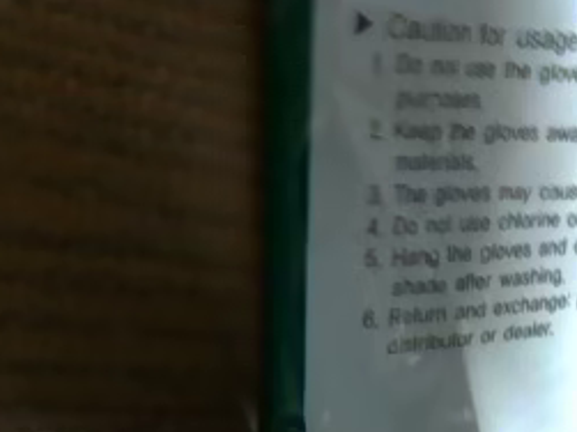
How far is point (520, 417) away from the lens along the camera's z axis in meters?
0.096

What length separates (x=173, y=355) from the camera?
8.9 centimetres

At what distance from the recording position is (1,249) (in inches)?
3.19

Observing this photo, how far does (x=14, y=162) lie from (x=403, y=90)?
42 mm

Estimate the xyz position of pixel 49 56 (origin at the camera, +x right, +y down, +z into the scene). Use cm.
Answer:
(-2.4, -1.6, 7.9)

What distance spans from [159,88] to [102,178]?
11mm

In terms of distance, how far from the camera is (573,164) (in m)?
0.092

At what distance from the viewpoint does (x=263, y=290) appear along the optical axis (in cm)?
9.0

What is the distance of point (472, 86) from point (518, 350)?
0.114ft

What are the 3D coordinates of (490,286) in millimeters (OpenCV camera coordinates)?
(26, 9, 92)

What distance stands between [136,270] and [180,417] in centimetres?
1.9

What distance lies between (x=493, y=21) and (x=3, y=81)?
53 mm

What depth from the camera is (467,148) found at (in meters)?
0.088

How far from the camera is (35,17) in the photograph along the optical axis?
78 mm

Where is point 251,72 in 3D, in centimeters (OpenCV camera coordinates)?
(-0.4, -1.6, 8.5)

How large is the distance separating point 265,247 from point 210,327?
0.012 metres

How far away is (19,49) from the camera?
0.256 feet

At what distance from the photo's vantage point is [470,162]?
0.088 meters
